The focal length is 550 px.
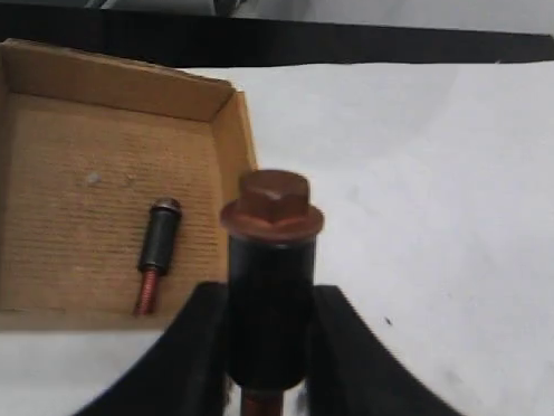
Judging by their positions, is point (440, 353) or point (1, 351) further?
point (440, 353)

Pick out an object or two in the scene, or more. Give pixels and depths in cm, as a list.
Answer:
- bolt (273, 205): 10.5 cm
- sleeve (268, 312): 11.0 cm

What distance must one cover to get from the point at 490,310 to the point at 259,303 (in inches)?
14.24

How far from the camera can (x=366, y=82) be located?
0.503m

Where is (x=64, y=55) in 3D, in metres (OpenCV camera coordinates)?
(-0.127, -0.091, 0.323)

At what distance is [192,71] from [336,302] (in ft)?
1.122

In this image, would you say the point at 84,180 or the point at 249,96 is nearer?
the point at 84,180

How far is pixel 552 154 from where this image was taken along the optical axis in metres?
0.573

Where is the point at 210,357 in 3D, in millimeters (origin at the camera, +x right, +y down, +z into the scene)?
(-11, 24, 89)

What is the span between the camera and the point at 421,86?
1.761 ft

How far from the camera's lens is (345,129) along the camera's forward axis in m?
0.459

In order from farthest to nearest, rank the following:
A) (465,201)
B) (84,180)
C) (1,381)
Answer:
(465,201)
(84,180)
(1,381)

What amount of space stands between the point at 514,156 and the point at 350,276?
0.850 ft

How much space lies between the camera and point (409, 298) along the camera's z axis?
399mm

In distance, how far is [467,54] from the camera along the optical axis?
1.987 feet

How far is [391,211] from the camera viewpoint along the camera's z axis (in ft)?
1.422

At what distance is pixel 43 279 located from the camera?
0.959 feet

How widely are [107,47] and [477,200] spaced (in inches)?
12.96
